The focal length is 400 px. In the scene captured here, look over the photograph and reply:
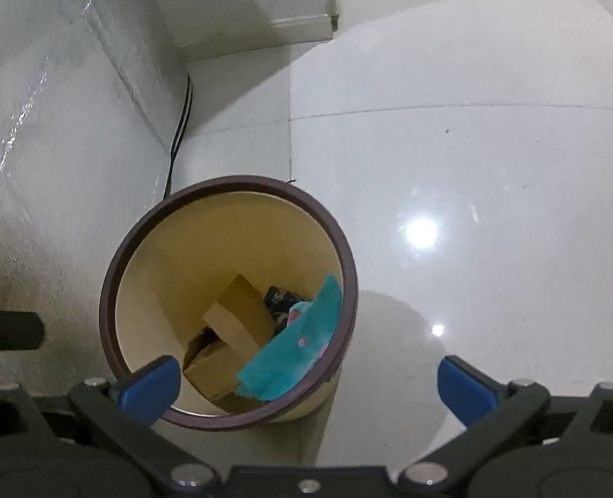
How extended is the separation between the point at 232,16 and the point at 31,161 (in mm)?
690

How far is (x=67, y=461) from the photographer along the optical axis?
53 millimetres

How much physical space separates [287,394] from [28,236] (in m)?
0.346

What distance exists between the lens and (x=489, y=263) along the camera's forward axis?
596 mm

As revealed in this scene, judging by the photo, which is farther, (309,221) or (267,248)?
(267,248)

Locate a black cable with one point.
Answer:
(179, 130)

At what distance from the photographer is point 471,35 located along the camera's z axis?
2.931ft

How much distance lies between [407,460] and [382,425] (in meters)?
0.061

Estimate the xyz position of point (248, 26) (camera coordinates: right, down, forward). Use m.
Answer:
(-0.149, -0.567, 0.898)

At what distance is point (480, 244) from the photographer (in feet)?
2.009

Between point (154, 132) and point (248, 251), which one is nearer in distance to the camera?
point (248, 251)

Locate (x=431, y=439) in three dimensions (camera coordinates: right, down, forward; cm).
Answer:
(17.2, 26.1, 48.5)

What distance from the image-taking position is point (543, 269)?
57.5 centimetres

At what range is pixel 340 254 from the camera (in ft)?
1.126

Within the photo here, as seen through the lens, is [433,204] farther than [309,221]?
Yes

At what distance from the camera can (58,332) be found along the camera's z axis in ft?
1.379

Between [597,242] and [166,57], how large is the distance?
93.6 centimetres

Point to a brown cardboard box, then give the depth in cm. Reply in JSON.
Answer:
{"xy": [239, 317], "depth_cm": 47.3}

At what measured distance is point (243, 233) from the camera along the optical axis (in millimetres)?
459
